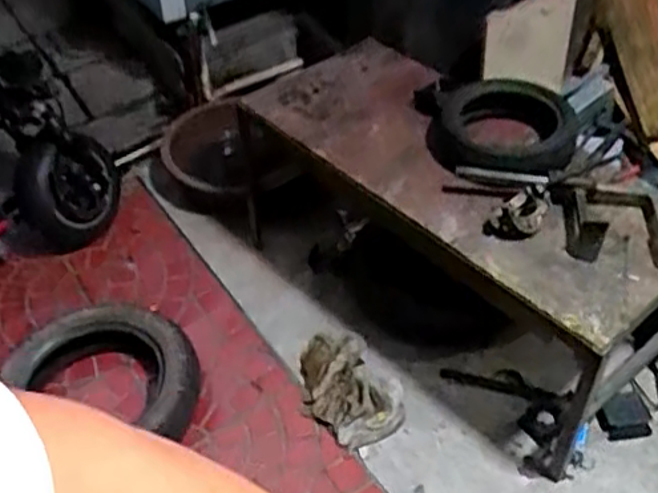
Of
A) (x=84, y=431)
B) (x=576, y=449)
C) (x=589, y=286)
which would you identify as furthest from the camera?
(x=576, y=449)

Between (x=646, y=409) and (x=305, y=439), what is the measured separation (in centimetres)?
61.2

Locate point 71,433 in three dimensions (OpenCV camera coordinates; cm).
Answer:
(-8.9, 6.5, 27.5)

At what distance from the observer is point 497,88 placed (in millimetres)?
1442

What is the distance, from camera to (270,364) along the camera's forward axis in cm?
153.3

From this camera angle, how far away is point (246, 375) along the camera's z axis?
5.026 feet

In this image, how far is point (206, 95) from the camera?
1922 mm

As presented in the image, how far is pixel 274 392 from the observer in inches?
59.01

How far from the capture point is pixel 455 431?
1413 millimetres

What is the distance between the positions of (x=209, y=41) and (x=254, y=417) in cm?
105.6

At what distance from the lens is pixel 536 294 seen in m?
1.18

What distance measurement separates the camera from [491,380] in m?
1.50

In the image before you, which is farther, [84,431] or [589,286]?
[589,286]

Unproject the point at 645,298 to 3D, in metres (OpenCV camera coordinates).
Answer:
(0.459, 0.075, 1.155)

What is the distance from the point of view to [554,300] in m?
1.14

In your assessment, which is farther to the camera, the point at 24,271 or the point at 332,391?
the point at 24,271

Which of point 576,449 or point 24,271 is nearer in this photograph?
point 576,449

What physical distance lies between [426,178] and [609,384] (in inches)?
18.01

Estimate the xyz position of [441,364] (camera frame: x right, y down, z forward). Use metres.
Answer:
(0.218, 0.229, 1.535)

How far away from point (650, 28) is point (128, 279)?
1293 mm

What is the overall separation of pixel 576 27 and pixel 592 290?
2.691 ft

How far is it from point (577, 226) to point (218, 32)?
1.29 m

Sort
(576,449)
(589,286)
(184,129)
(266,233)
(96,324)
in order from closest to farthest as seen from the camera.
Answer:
(589,286)
(576,449)
(96,324)
(266,233)
(184,129)
